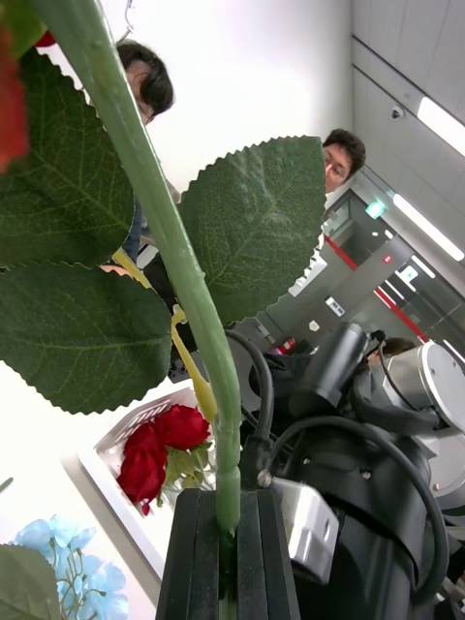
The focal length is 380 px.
Prompt: Which is at a greater distance from the camera, the spot at (327, 279) or the spot at (391, 448)?
Response: the spot at (327, 279)

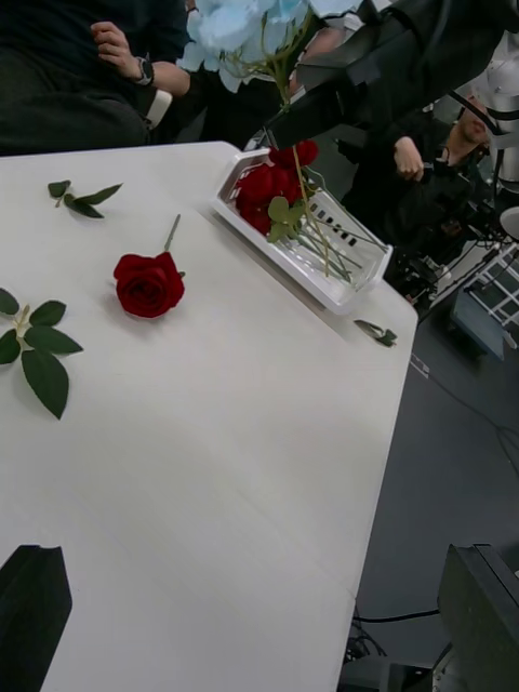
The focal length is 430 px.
Prompt: Which is at a greater distance from the camera, the spot at (335, 415) or the spot at (453, 447)?
Response: the spot at (453, 447)

